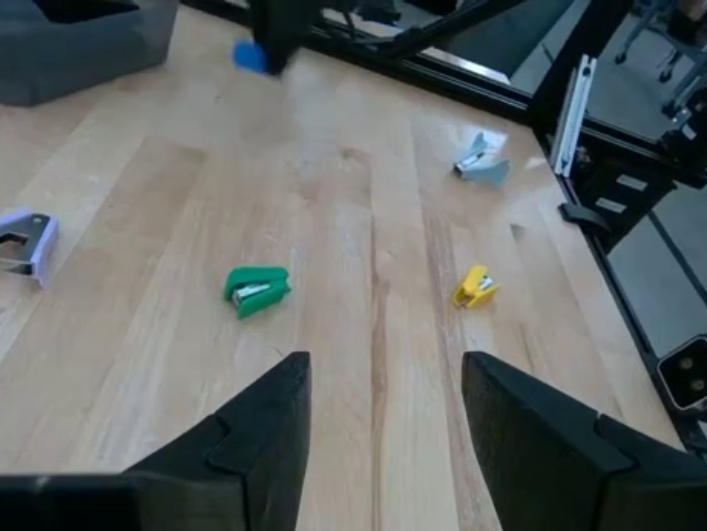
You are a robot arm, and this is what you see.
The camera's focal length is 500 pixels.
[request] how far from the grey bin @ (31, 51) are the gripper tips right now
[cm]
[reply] 37.2 centimeters
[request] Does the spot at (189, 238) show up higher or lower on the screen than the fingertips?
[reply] Higher
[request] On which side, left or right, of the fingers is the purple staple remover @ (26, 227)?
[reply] Left
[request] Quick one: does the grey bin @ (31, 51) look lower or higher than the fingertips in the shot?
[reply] Higher
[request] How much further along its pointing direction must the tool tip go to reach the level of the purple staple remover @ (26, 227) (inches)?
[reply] 6.6 inches
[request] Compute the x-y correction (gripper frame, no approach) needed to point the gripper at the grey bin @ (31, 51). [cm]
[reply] 22.7 centimeters to the left, then 8.9 centimeters up
